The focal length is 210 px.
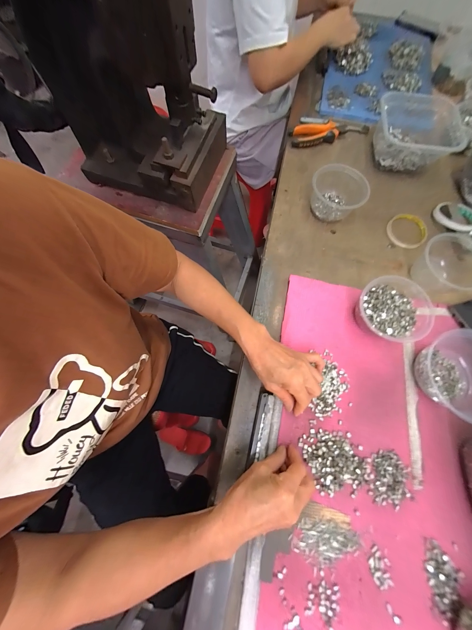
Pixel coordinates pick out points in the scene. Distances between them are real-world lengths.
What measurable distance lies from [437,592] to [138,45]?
850 mm

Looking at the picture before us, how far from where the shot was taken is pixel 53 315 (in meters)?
0.201

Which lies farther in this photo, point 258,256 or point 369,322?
point 258,256

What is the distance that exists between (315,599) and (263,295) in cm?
43.6

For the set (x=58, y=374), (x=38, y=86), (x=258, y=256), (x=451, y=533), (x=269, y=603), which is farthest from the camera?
(x=258, y=256)

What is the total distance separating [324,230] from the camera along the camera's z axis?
0.462 meters

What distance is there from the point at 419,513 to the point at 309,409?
7.95 inches

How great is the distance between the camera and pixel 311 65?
603 mm

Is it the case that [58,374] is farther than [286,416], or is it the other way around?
[286,416]

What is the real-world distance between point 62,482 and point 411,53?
1.281 meters

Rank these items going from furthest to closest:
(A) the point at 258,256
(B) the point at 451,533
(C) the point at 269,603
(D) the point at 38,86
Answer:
1. (A) the point at 258,256
2. (D) the point at 38,86
3. (B) the point at 451,533
4. (C) the point at 269,603

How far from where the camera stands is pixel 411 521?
0.301m

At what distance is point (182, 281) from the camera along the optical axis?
35.6 cm

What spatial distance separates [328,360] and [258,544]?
0.284 meters

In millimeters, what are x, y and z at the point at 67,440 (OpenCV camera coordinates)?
(-203, 151, 251)

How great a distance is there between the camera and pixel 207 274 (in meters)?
0.374

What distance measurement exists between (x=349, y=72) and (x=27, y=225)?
0.907m

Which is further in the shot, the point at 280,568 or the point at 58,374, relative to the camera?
the point at 280,568

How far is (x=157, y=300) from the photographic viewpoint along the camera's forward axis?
39.08 inches

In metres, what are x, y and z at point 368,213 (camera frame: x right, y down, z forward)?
(0.303, -0.232, 0.478)

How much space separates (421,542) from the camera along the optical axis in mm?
294

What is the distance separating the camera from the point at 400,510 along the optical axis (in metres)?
0.305

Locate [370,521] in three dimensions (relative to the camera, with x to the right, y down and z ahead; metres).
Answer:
(0.194, 0.297, 0.300)
